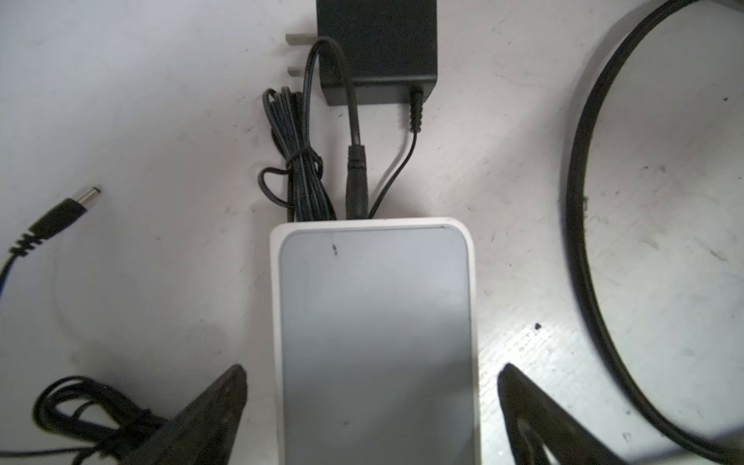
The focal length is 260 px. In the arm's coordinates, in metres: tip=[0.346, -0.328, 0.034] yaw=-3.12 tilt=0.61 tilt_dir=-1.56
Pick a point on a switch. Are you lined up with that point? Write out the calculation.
Switch: pixel (374, 342)
Where the gripper would land, going straight down: (368, 377)
Offset right in the image ≈ 0.001 m
Offset up in the image ≈ 0.013 m
Image right, in the arm's axes = (cos(yaw), sin(yaw)) = (cos(-3.12), sin(-3.12)) = (-1.000, -0.022)
Image up, in the arm's axes = (-sin(yaw), cos(yaw)) = (0.022, -1.000)
Move = offset right × image right + offset up × image up = 0.001 × (-1.000, -0.022) + 0.013 × (0.022, -1.000) = (-0.001, -0.013) m
Goal = tip + move = (0.346, -0.328) + (-0.001, -0.013) = (0.345, -0.341) m
Length of the move = √((-0.001)² + (-0.013)²) = 0.013 m
Lined up (within 0.02 m)? 0.013 < 0.02, so yes
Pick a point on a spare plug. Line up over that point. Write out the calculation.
Spare plug: pixel (82, 202)
Where the gripper would land, going straight down: (368, 377)
Offset right in the image ≈ -0.136 m
Offset up in the image ≈ 0.066 m
Image right, in the arm's axes = (cos(yaw), sin(yaw)) = (cos(-3.12), sin(-3.12)) = (-1.000, -0.022)
Image up, in the arm's axes = (-sin(yaw), cos(yaw)) = (0.022, -1.000)
Move = offset right × image right + offset up × image up = -0.136 × (-1.000, -0.022) + 0.066 × (0.022, -1.000) = (0.137, -0.063) m
Goal = tip + move = (0.346, -0.328) + (0.137, -0.063) = (0.483, -0.391) m
Length of the move = √(0.137² + (-0.063)²) = 0.151 m
Lined up to begin with (within 0.02 m)? 0.151 ≥ 0.02, so no
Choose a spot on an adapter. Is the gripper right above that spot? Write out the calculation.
Adapter: pixel (376, 49)
Where the gripper would land, going straight down: (368, 377)
Offset right in the image ≈ 0.003 m
Offset up in the image ≈ 0.118 m
Image right, in the arm's axes = (cos(yaw), sin(yaw)) = (cos(-3.12), sin(-3.12)) = (-1.000, -0.022)
Image up, in the arm's axes = (-sin(yaw), cos(yaw)) = (0.022, -1.000)
Move = offset right × image right + offset up × image up = 0.003 × (-1.000, -0.022) + 0.118 × (0.022, -1.000) = (0.000, -0.118) m
Goal = tip + move = (0.346, -0.328) + (0.000, -0.118) = (0.346, -0.446) m
Length of the move = √(0.000² + (-0.118)²) = 0.118 m
Lined up (within 0.02 m)? 0.118 ≥ 0.02, so no
